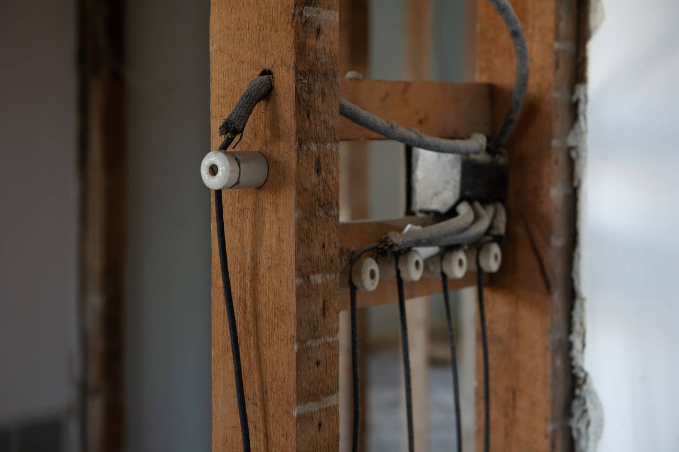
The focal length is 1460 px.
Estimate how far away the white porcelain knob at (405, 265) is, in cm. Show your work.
Edge pixels: (378, 266), (423, 266)
True size ≈ 3.9 cm
Size in the image = 423 - 378 = 45 px
Depth = focal length × true size / size in the image = 1460 × 3.9 / 45 = 126.5 cm
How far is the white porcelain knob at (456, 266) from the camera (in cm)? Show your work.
Edge pixels: (454, 249), (454, 279)
True size ≈ 2.7 cm
Size in the image = 279 - 249 = 30 px
Depth = focal length × true size / size in the image = 1460 × 2.7 / 30 = 131.4 cm
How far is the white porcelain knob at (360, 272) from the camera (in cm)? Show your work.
Edge pixels: (340, 274), (379, 274)
True size ≈ 3.4 cm
Size in the image = 379 - 340 = 39 px
Depth = focal length × true size / size in the image = 1460 × 3.4 / 39 = 127.3 cm
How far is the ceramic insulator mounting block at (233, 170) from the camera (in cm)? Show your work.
Edge pixels: (199, 170), (268, 170)
True size ≈ 5.3 cm
Size in the image = 268 - 199 = 69 px
Depth = focal length × true size / size in the image = 1460 × 5.3 / 69 = 112.1 cm
